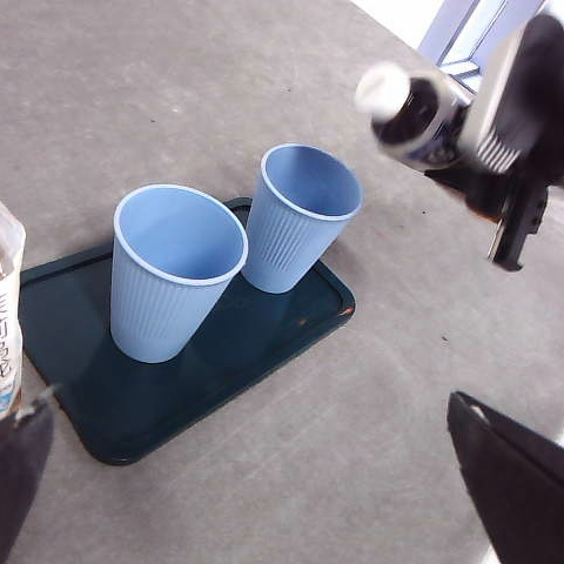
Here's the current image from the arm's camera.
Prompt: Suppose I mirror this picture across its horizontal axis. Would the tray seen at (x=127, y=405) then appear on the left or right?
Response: Left

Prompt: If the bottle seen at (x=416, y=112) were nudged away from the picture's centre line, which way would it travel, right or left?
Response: Right

